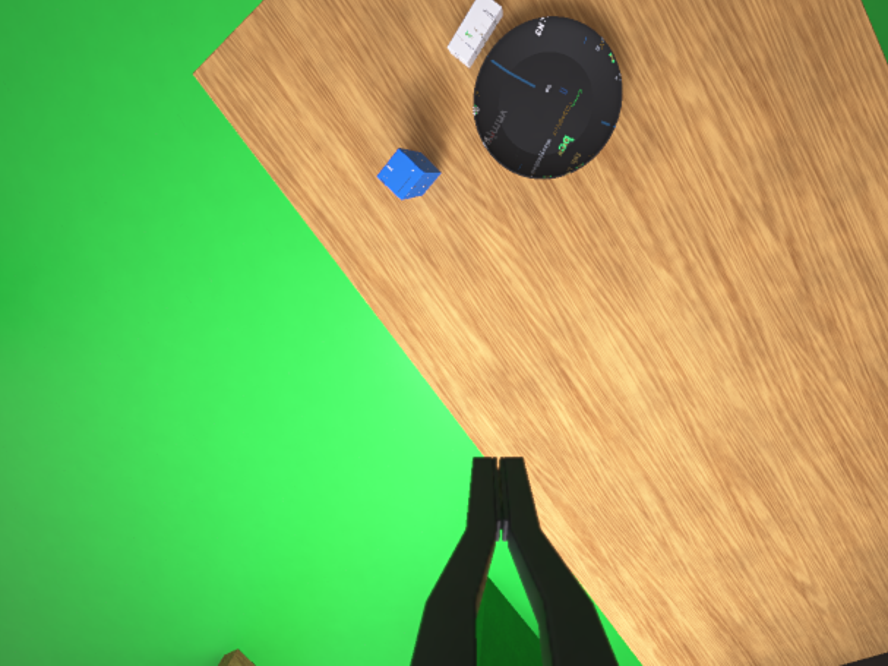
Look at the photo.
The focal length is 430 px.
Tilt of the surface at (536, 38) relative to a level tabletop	33 deg
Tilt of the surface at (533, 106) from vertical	90 deg
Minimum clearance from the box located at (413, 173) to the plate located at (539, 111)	5.9 centimeters
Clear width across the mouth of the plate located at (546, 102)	15.2 centimeters
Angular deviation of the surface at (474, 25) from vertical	90 deg
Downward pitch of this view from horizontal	67 deg
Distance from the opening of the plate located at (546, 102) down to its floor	1.9 centimeters
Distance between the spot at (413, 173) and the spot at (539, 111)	16.8 centimeters
